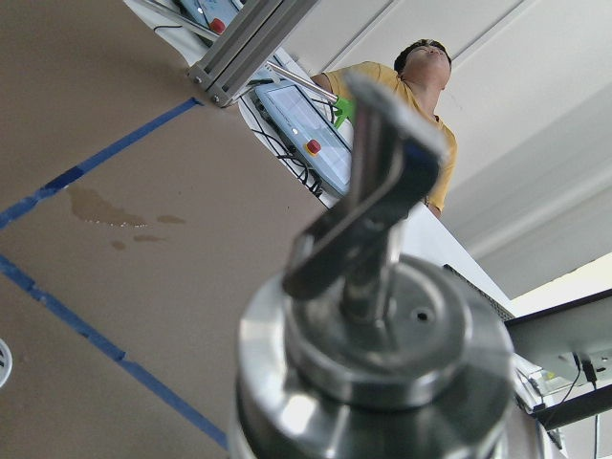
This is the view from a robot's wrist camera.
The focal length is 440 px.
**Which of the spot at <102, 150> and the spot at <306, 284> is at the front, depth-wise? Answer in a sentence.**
I'd say the spot at <306, 284>.

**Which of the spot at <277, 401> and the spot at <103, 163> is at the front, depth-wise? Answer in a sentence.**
I'd say the spot at <277, 401>.

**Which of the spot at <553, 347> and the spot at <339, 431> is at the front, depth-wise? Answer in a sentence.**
I'd say the spot at <339, 431>.

